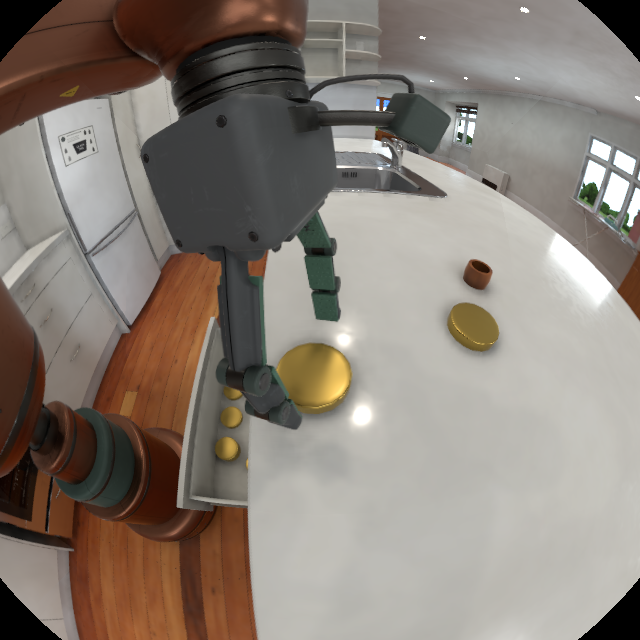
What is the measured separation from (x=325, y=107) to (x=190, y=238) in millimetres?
103

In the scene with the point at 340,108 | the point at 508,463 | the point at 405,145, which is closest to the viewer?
the point at 508,463

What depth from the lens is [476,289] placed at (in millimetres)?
337

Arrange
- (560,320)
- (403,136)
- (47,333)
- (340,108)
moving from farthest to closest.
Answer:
(340,108), (47,333), (560,320), (403,136)

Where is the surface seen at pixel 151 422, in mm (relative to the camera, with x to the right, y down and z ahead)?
(-898, 547, 1029)

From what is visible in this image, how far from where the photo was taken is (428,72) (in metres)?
3.287

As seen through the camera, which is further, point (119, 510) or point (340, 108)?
point (340, 108)

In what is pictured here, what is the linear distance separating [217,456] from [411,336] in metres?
0.666

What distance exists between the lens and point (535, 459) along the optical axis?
156mm

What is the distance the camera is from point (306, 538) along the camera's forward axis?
13.7 centimetres

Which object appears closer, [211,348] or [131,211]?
[211,348]

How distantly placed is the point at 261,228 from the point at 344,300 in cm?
24.4

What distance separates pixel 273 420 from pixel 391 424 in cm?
11.8

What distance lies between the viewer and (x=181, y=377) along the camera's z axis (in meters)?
1.235

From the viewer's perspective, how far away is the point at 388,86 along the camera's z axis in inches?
205.78

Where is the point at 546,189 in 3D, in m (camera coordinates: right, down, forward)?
(4.384, -2.526, 2.868)

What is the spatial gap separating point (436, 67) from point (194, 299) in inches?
243.64

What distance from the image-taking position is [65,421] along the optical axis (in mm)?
332

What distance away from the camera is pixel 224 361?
120 mm

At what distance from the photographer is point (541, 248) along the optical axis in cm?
47.4

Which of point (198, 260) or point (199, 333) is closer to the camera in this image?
point (199, 333)

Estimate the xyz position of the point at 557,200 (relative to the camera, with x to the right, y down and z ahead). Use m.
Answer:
(4.413, -2.220, 2.684)

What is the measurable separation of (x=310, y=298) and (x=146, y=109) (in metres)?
2.280
